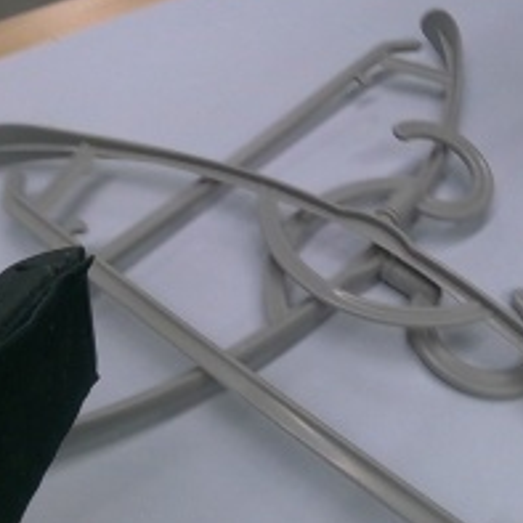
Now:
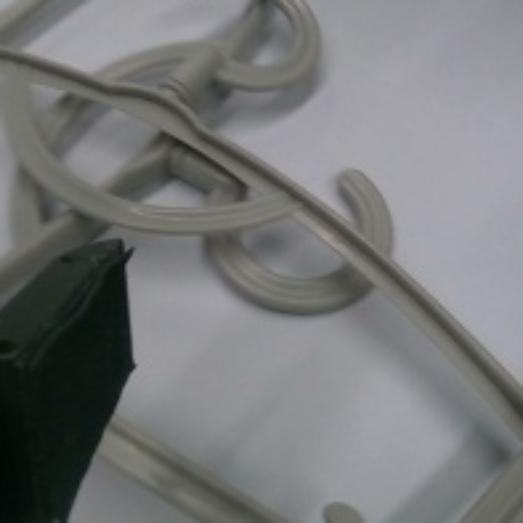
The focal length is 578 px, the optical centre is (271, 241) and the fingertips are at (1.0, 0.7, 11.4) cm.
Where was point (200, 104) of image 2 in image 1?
[404, 226]
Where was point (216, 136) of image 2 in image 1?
[419, 251]
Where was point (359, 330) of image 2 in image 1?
out of view
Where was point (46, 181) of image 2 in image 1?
[293, 274]
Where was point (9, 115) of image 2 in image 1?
[262, 222]
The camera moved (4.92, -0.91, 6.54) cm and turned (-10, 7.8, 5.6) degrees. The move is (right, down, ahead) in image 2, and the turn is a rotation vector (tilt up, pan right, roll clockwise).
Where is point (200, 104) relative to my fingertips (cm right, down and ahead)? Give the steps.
Same point in image 1: (404, 226)
Lens distortion: small
Without the rotation = (404, 226) rotated by (10, -7.8, -5.6) degrees = (318, 116)
Disparity in x = 318 - 200 = 118 px
Pixels from centre = 318 - 271 = 47 px
Depth = (focal length * move right - pixels from centre * move ahead) / disparity = (578 * 4.92 - 47 * 6.54) / 118 = (2843.76 - 307.38) / 118 = 2536.38 / 118 = 21.5 cm
Right of the camera = (x - centre x) * depth / focal length = (200 - 271) * 21.5 / 578 = -2.6 cm
Down from the camera = (y - centre y) * depth / focal length = (104 - 241) * 21.5 / 578 = -5.1 cm
From the fingertips = (right, down, depth) - fingertips = (-2.6, -5.1, 21.5) - (1.0, 0.7, 11.4) = (-3.6, -5.8, 10.1) cm
Would the fingertips close on that exact spot? no
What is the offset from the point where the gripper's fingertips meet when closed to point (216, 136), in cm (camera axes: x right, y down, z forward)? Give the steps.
Same point in image 1: (419, 251)
Lens distortion: small
Without the rotation = (419, 251) rotated by (10, -7.8, -5.6) degrees = (334, 140)
Disparity in x = 334 - 216 = 118 px
Pixels from centre = 334 - 271 = 63 px
Depth = (focal length * move right - pixels from centre * move ahead) / disparity = (578 * 4.92 - 63 * 6.54) / 118 = (2843.76 - 412.02) / 118 = 2431.74 / 118 = 20.6 cm
Right of the camera = (x - centre x) * depth / focal length = (216 - 271) * 20.6 / 578 = -2.0 cm
Down from the camera = (y - centre y) * depth / focal length = (136 - 241) * 20.6 / 578 = -3.7 cm
From the fingertips = (right, down, depth) - fingertips = (-2.0, -3.7, 20.6) - (1.0, 0.7, 11.4) = (-3.0, -4.4, 9.2) cm
Would the fingertips close on that exact spot? no
